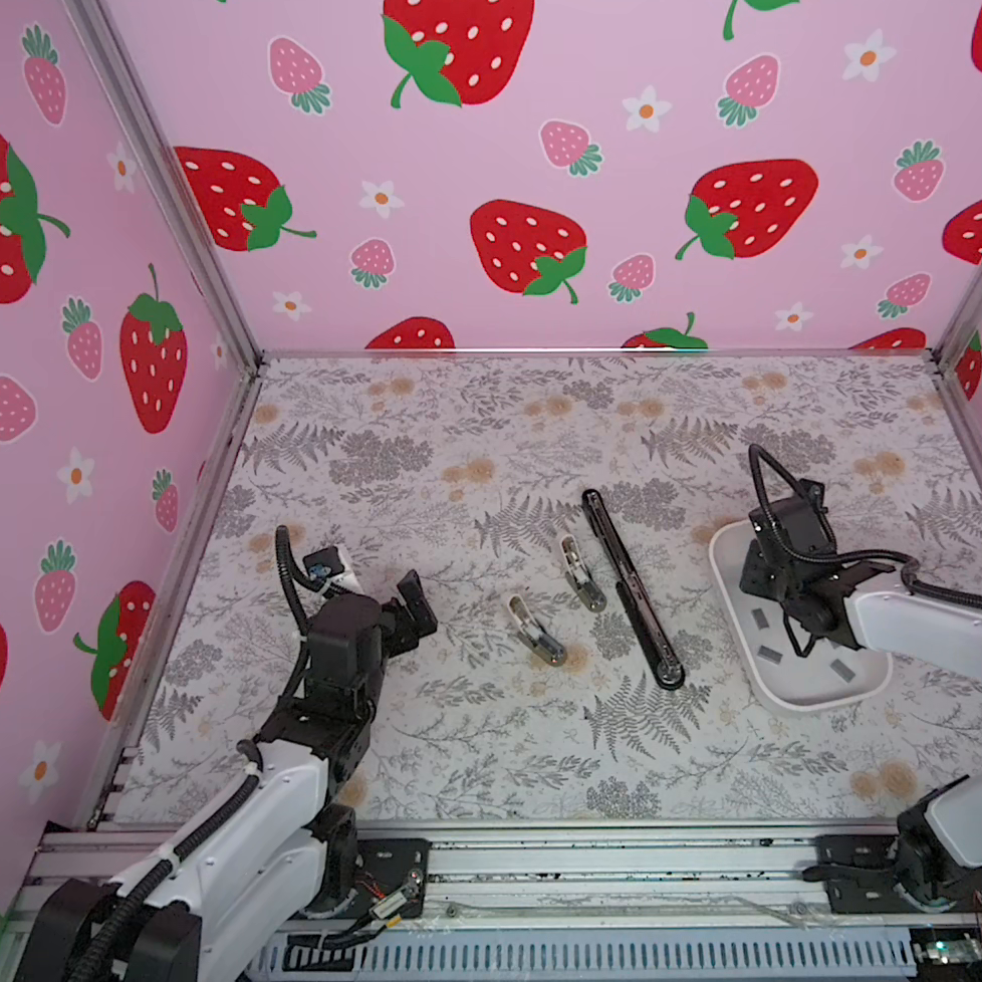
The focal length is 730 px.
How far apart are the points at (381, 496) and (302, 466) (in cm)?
13.7
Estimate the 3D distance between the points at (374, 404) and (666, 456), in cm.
47.0
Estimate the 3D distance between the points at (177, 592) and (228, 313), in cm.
44.0
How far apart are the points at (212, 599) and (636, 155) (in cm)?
82.2
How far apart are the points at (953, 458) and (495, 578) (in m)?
0.708
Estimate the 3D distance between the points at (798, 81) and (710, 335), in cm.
43.5
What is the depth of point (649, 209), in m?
1.072
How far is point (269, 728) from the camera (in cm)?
63.0
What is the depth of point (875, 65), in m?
0.911
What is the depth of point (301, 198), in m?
1.051
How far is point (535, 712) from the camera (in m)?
0.870
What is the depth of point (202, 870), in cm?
47.3
